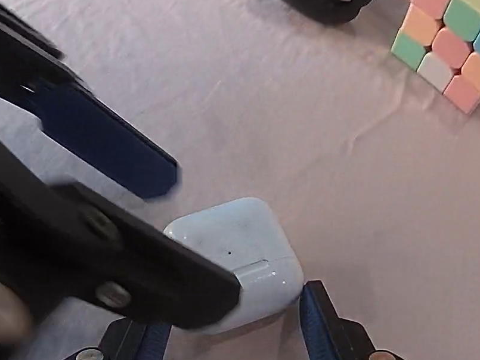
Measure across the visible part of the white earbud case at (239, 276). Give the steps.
Physical size ≈ 4.2 cm
Edge pixels: (217, 205), (254, 322)
Apparent size = sqrt((254 - 217)^2 + (322 - 205)^2) = 123 px
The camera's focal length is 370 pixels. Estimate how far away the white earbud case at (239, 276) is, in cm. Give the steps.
Depth = focal length * physical size / apparent size = 370 * 4.2 / 123 = 12.6 cm
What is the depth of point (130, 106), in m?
0.170
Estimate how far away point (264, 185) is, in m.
0.151
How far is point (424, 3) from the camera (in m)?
0.137
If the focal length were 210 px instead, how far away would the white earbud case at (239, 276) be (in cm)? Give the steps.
Depth = focal length * physical size / apparent size = 210 * 4.2 / 123 = 7.2 cm
